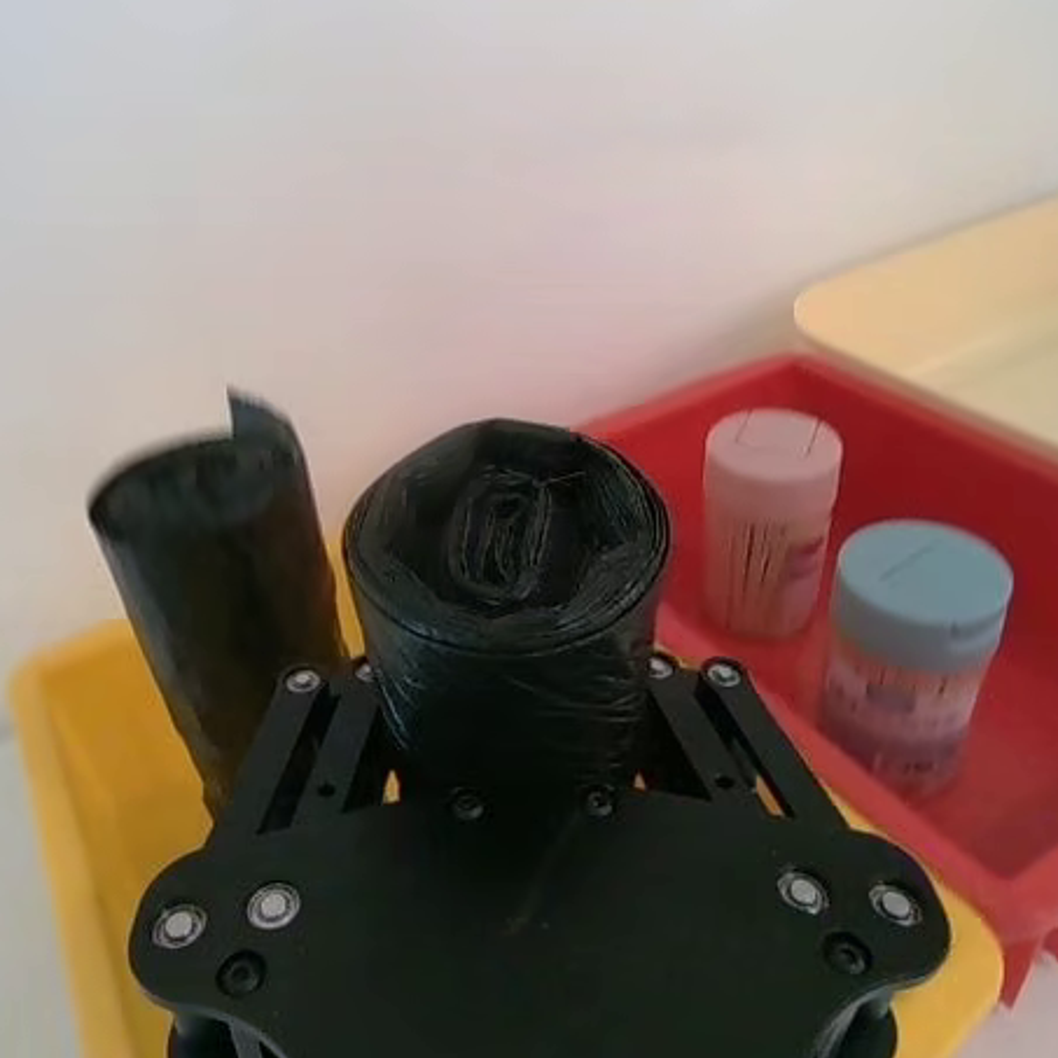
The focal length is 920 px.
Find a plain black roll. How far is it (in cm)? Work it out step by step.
Position in the image: (507, 547)
Endpoints: (470, 788), (523, 422)
Size in the image = √((523 - 470)² + (788 - 422)²) = 370 px
True size ≈ 5.1 cm
Distance from the camera = focal length · true size / size in the image = 920 · 5.1 / 370 = 12.7 cm
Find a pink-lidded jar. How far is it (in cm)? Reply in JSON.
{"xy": [771, 465], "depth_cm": 33.6}
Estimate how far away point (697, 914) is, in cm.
10.4
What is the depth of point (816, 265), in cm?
51.2
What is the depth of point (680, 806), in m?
0.118
